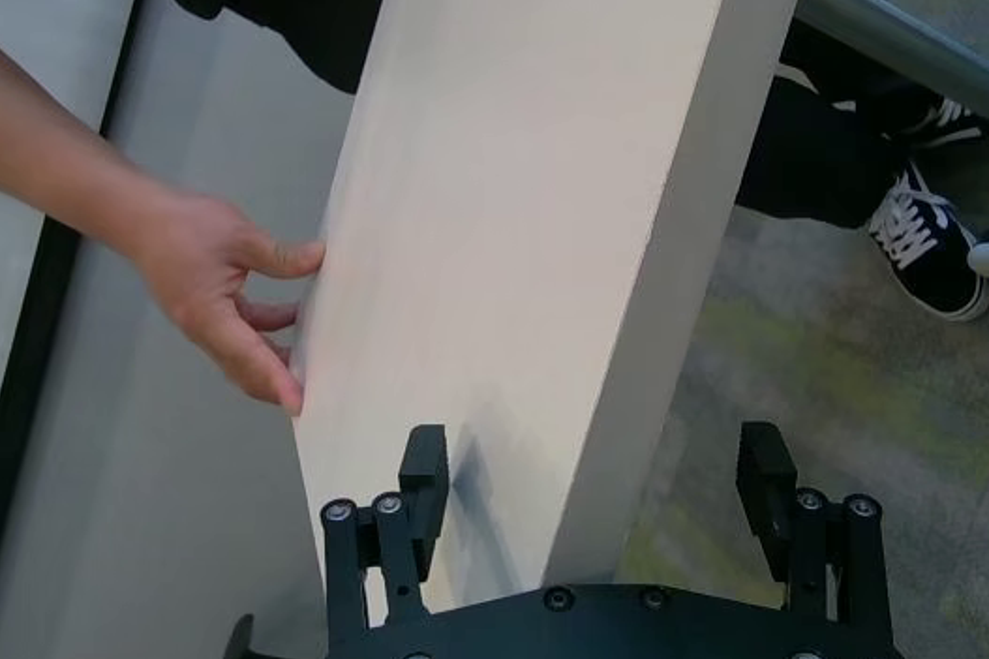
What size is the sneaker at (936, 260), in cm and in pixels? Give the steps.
Real size ~ 17.9 cm
Edges: (889, 191), (975, 317)
Size in pixels = sqrt((975 - 889)**2 + (317 - 191)**2) = 153 px
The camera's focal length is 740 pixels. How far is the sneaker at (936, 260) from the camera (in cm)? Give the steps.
Distance = focal length * real size / size in pixels = 740 * 17.9 / 153 = 86.6 cm
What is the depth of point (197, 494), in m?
1.377
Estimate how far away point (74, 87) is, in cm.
113.1
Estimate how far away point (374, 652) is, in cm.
10.2
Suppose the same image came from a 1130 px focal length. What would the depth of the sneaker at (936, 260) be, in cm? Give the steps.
Distance = focal length * real size / size in pixels = 1130 * 17.9 / 153 = 132.2 cm
